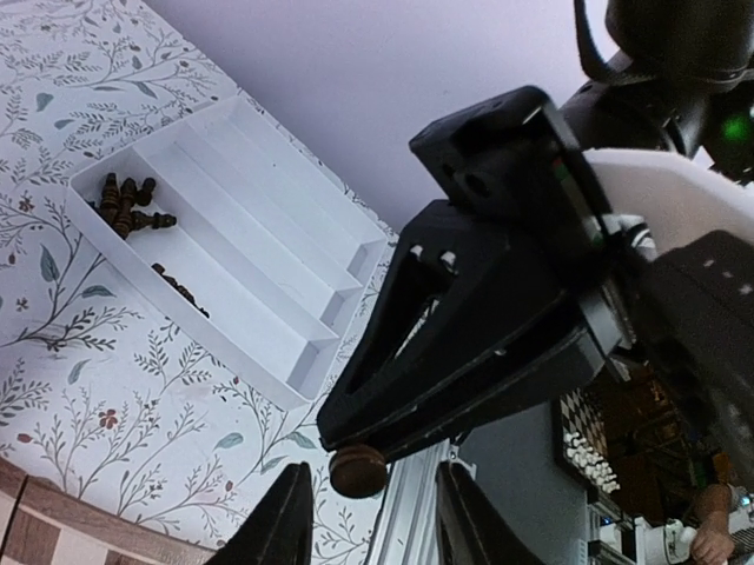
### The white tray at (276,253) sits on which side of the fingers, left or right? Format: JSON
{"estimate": "left"}

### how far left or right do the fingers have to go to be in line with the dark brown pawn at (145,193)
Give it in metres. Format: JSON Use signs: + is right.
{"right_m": -0.204}

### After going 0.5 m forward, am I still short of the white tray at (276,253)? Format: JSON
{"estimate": false}

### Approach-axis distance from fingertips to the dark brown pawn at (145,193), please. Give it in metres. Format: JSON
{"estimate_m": 0.252}

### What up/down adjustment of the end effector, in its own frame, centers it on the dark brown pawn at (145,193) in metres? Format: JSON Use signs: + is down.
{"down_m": -0.019}

